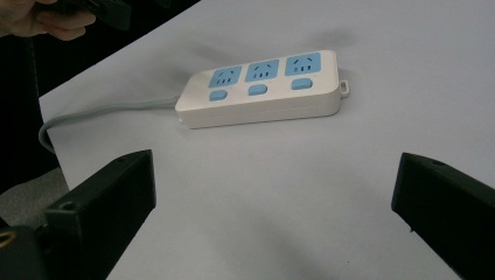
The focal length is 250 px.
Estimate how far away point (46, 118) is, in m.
0.422
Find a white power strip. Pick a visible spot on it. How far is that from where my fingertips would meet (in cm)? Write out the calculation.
Where the fingertips would meet: at (267, 154), depth ≈ 11.2 cm
White power strip: at (287, 88), depth ≈ 23.0 cm
Ahead = object depth - fingertip depth = 23.0 - 11.2 = 11.8 cm
Right of the fingertips ≈ 2.8 cm
Down from the fingertips ≈ -5.3 cm
Distance = sqrt(ahead^2 + right^2 + down^2) = sqrt(11.8^2 + 2.8^2 + (-5.3)^2) = 13.2 cm
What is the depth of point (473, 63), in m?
0.216
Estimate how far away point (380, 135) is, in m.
0.200
